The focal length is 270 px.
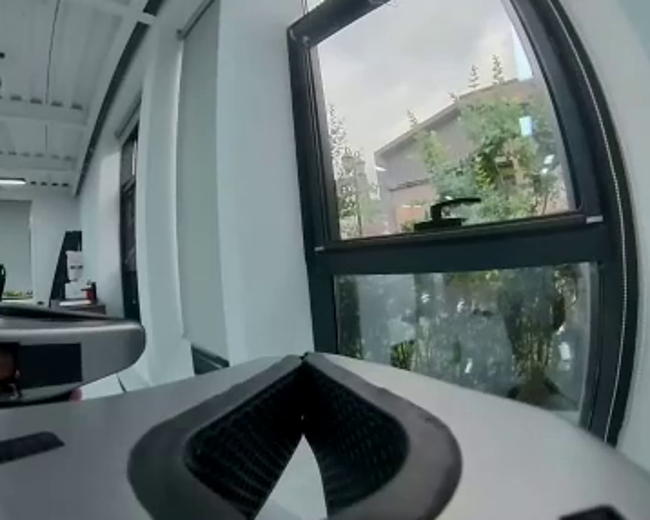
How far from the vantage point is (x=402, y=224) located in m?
0.746

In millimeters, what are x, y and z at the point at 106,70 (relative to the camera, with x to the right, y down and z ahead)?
(-1821, -1524, 1544)

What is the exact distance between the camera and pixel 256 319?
2.244 ft

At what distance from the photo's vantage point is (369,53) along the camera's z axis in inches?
28.35

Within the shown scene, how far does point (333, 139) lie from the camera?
851 millimetres

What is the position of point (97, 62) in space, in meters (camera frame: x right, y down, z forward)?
(-2.029, -1.689, 1.588)

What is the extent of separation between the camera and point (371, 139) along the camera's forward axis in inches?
30.21

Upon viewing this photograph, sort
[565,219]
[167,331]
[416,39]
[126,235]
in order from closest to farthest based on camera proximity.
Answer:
[565,219] < [416,39] < [167,331] < [126,235]

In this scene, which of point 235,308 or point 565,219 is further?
point 235,308

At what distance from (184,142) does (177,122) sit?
8.43 inches

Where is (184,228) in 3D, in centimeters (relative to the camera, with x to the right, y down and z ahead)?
(-69.9, -14.6, 125.8)

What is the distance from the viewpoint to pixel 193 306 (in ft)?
4.074

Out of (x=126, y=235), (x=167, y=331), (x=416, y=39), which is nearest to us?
(x=416, y=39)

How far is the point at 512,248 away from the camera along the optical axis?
526 millimetres

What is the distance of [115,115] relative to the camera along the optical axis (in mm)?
2084

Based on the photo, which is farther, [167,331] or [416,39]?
[167,331]

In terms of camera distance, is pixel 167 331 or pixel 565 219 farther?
pixel 167 331

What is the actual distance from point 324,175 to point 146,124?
117.3 centimetres

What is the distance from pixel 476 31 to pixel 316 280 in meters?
0.848

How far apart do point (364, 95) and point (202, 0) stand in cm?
130.7

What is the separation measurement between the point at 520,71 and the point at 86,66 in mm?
3114

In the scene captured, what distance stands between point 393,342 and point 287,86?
0.909 m

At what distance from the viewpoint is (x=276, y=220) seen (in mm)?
749
